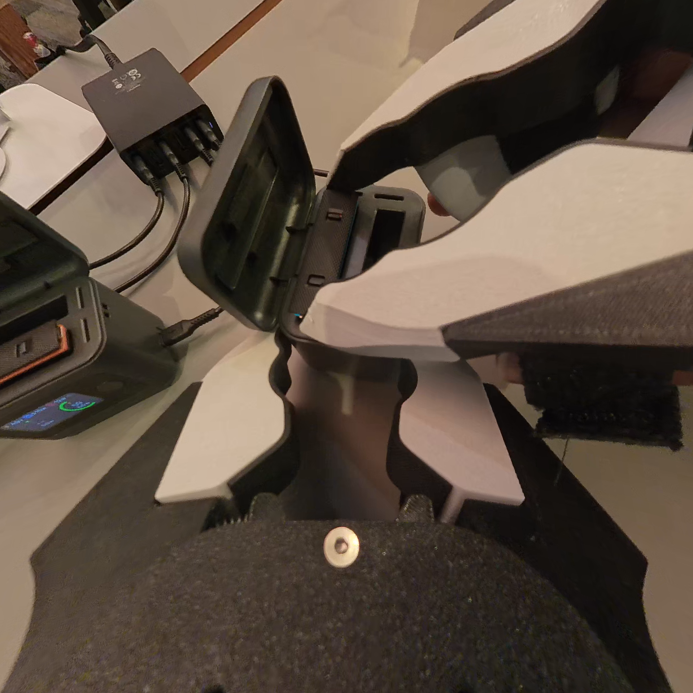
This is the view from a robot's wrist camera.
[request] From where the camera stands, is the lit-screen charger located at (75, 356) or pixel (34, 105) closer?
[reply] The lit-screen charger located at (75, 356)
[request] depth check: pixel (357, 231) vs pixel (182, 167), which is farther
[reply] Pixel (182, 167)
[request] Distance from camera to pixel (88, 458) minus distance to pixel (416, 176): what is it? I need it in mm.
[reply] -38 mm
